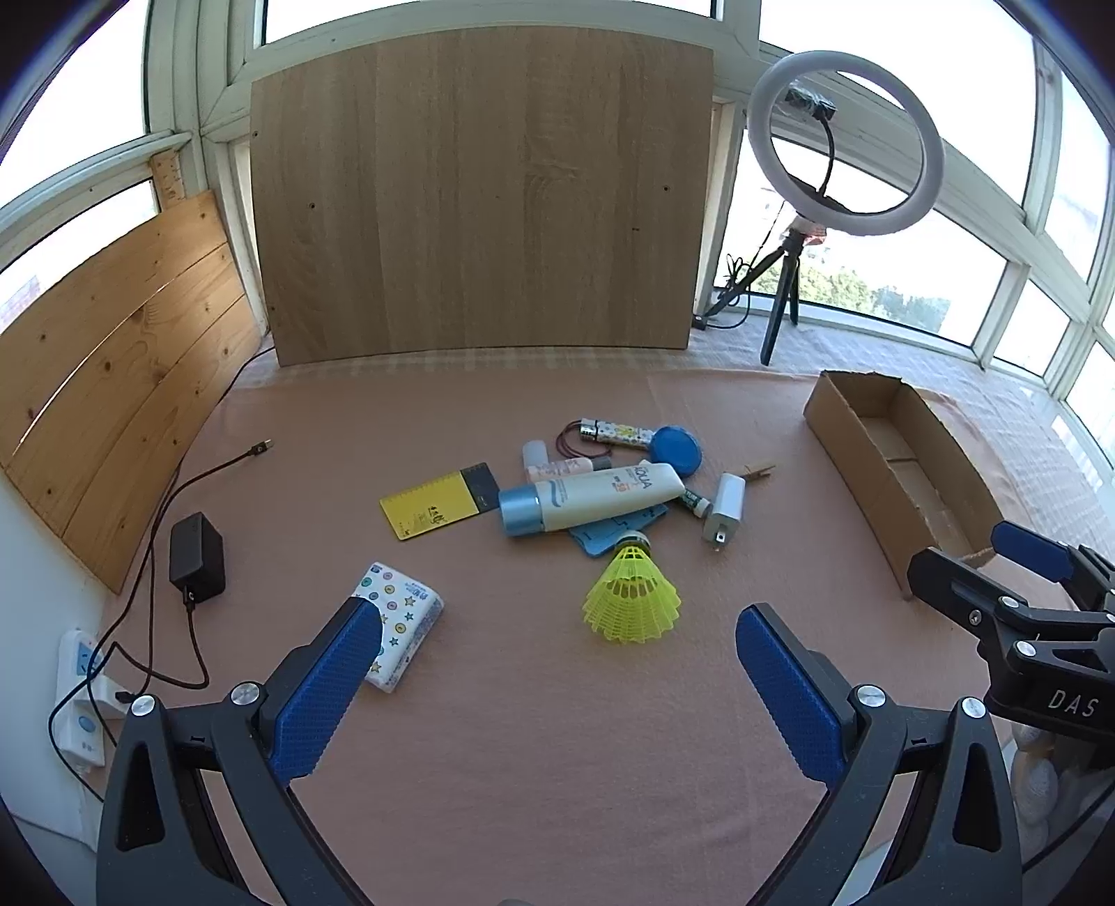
Input: If a bug swapped left and right in a detector, which object would it wrongly call the left one, the black power adapter or the white charger plug?
Output: the white charger plug
Input: If the yellow card at column 431, row 502 is pushed straight away from the blue round lid, which way does the yellow card at column 431, row 502 slide in the image, right or left?
Output: left
Input: Moving the black power adapter away from the photo's centre by pulling: which side is the puller on, right or left?
Output: left
Input: Suppose you list the objects from nearest to farthest relative to the camera. Is the patterned tissue pack listed later than the blue round lid?
Output: no
Input: If the picture were gradually cropped from its right side, which of the blue round lid or the yellow card at column 431, row 502 would survive longer?
Output: the yellow card
Input: In a left-right flipped copy of this picture, which side would the patterned tissue pack be on relative to the yellow shuttlecock, left or right?
Output: right
